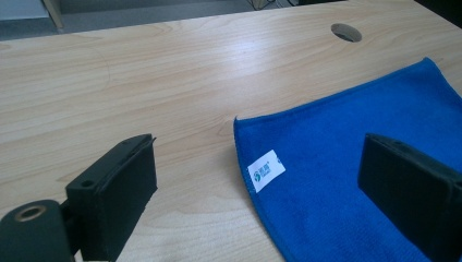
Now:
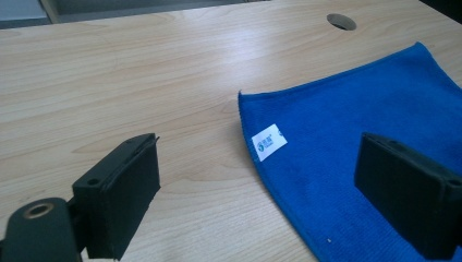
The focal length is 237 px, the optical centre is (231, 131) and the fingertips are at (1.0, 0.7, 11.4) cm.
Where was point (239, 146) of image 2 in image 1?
[234, 173]
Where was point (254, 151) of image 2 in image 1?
[250, 181]
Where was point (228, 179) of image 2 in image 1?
[221, 211]
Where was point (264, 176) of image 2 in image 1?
[259, 208]
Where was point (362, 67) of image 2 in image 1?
[367, 83]
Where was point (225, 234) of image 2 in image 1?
out of view
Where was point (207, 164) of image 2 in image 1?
[200, 194]
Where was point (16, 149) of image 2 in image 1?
out of view
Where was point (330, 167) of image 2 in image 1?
[331, 198]
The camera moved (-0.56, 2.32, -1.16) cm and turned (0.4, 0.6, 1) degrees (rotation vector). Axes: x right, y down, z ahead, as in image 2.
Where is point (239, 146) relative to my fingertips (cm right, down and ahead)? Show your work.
Same point in image 1: (234, 173)
Lens distortion: small
Corrected for the turn = (234, 173) rotated by (-0.4, -0.6, -1) degrees = (232, 175)
Disparity in y = 175 - 146 = 29 px
Pixels from centre = 175 - 131 = 44 px
Depth = (focal length * move down - pixels from centre * move ahead) / disparity = (237 * 2.32 - 44 * (-1.16)) / 29 = (549.84 - (-51.04)) / 29 = 600.88 / 29 = 20.7 cm
Right of the camera = (x - centre x) * depth / focal length = (239 - 231) * 20.7 / 237 = 0.7 cm
Down from the camera = (y - centre y) * depth / focal length = (146 - 131) * 20.7 / 237 = 1.3 cm
Offset = (right, down, depth) - fingertips = (0.7, 1.3, 20.7) - (1.0, 0.7, 11.4) = (-0.3, 0.6, 9.3) cm
Would the fingertips close on that exact spot? no
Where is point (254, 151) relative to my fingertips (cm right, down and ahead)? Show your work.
Same point in image 1: (250, 181)
Lens distortion: small
Corrected for the turn = (250, 181) rotated by (-0.4, -0.6, -1) degrees = (248, 182)
Disparity in y = 182 - 151 = 31 px
Pixels from centre = 182 - 131 = 51 px
Depth = (focal length * move down - pixels from centre * move ahead) / disparity = (237 * 2.32 - 51 * (-1.16)) / 31 = (549.84 - (-59.16)) / 31 = 609 / 31 = 19.6 cm
Right of the camera = (x - centre x) * depth / focal length = (254 - 231) * 19.6 / 237 = 1.9 cm
Down from the camera = (y - centre y) * depth / focal length = (151 - 131) * 19.6 / 237 = 1.7 cm
Offset = (right, down, depth) - fingertips = (1.9, 1.7, 19.6) - (1.0, 0.7, 11.4) = (0.9, 1.0, 8.2) cm
Would the fingertips close on that exact spot? no
